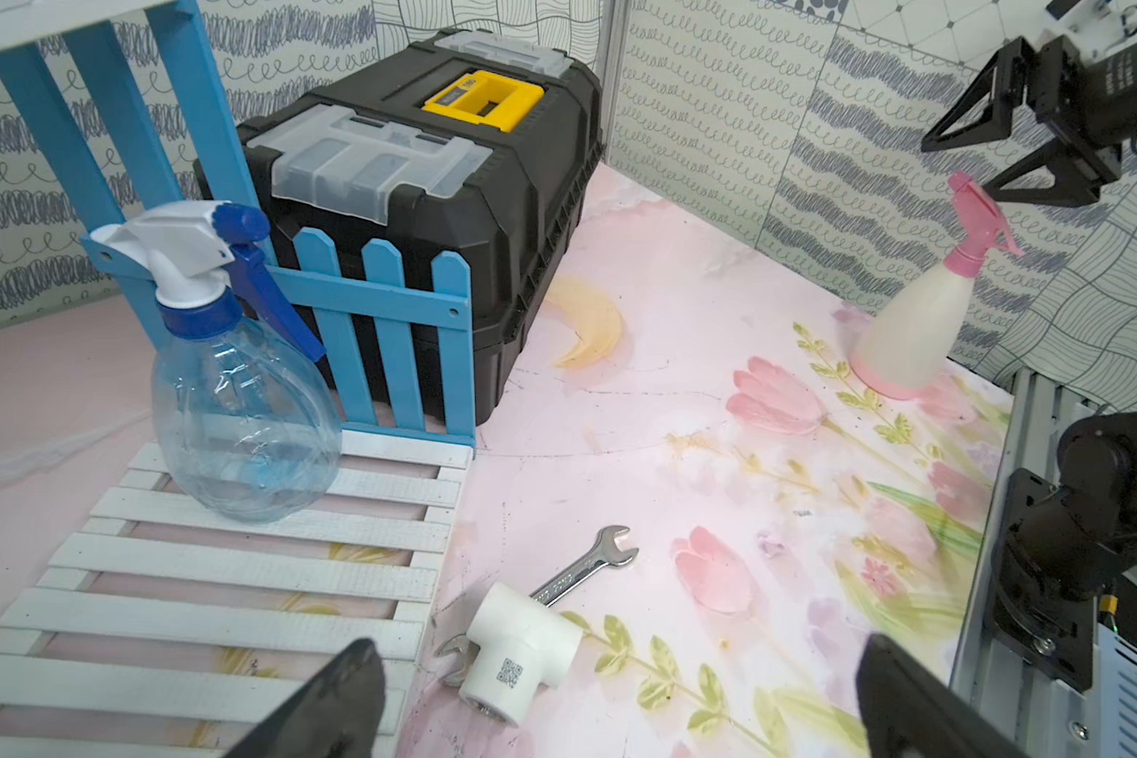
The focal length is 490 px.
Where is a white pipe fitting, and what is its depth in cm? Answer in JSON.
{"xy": [524, 638], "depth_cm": 27.8}
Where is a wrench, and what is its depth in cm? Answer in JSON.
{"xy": [607, 556], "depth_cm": 35.5}
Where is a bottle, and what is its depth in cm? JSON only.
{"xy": [248, 428], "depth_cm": 26.8}
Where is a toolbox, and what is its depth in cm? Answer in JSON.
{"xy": [437, 152], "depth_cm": 33.4}
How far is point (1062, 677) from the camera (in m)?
0.353
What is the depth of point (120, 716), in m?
0.241
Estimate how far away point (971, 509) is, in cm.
45.8
